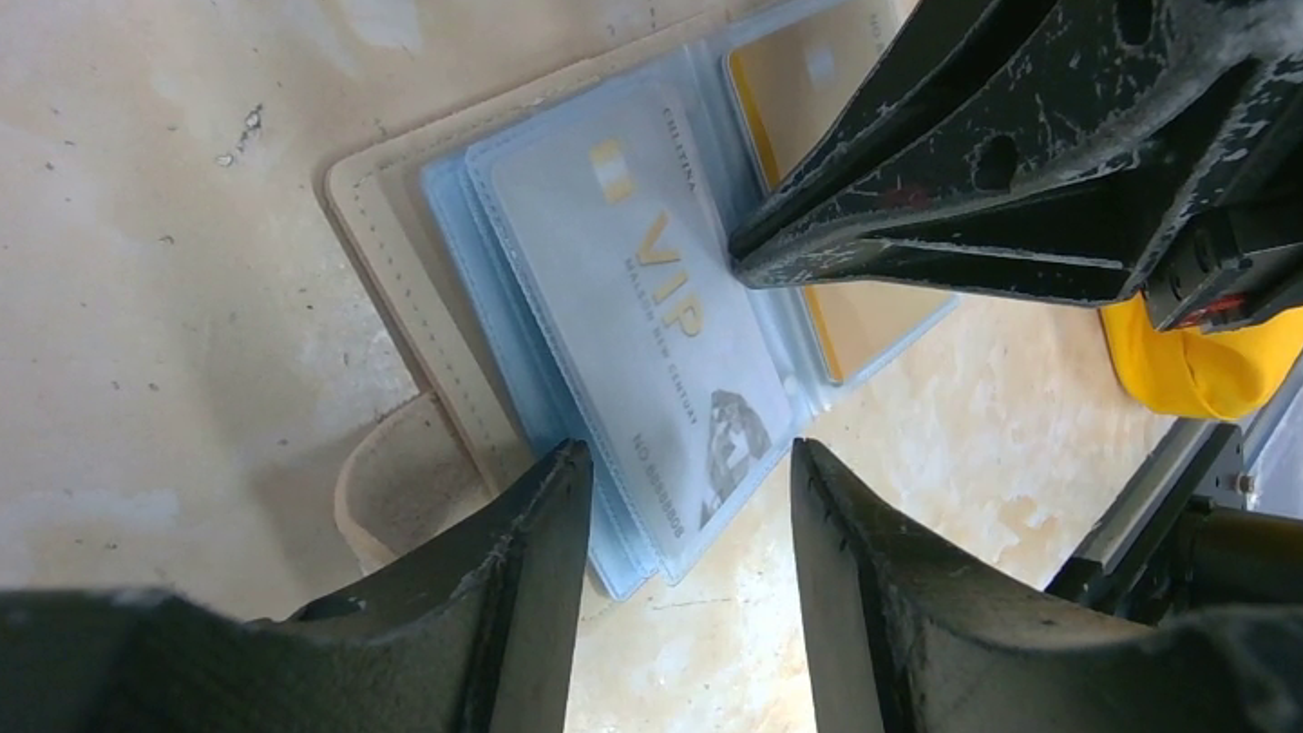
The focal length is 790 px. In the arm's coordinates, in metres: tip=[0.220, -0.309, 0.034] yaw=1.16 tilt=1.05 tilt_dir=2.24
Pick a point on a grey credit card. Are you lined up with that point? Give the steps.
Grey credit card: pixel (650, 312)
Spot straight below the gripper: (649, 452)
Gap right in the picture ≈ 0.000 m
Gap up in the picture ≈ 0.028 m
Picture right, in the arm's axes = (cos(yaw), sin(yaw)) = (cos(1.16), sin(1.16)) = (0.399, 0.917)
Picture up, in the arm's axes = (-sin(yaw), cos(yaw)) = (-0.917, 0.399)
Move = gap right × picture right + gap up × picture up = 0.000 × (0.399, 0.917) + 0.028 × (-0.917, 0.399) = (-0.026, 0.011) m
Target = tip + move = (0.220, -0.309) + (-0.026, 0.011) = (0.194, -0.298) m
Length of the move = √((-0.026)² + 0.011²) = 0.028 m
Lined up (within 0.02 m)? 0.028 ≥ 0.02, so no
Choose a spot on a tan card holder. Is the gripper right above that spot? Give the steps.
Tan card holder: pixel (382, 230)
Spot straight below the gripper: (649, 452)
Gap right in the picture ≈ -0.051 m
Gap up in the picture ≈ 0.040 m
Picture right, in the arm's axes = (cos(yaw), sin(yaw)) = (cos(1.16), sin(1.16)) = (0.399, 0.917)
Picture up, in the arm's axes = (-sin(yaw), cos(yaw)) = (-0.917, 0.399)
Move = gap right × picture right + gap up × picture up = -0.051 × (0.399, 0.917) + 0.040 × (-0.917, 0.399) = (-0.057, -0.031) m
Target = tip + move = (0.220, -0.309) + (-0.057, -0.031) = (0.163, -0.340) m
Length of the move = √((-0.057)² + (-0.031)²) = 0.065 m
Lined up (within 0.02 m)? 0.065 ≥ 0.02, so no
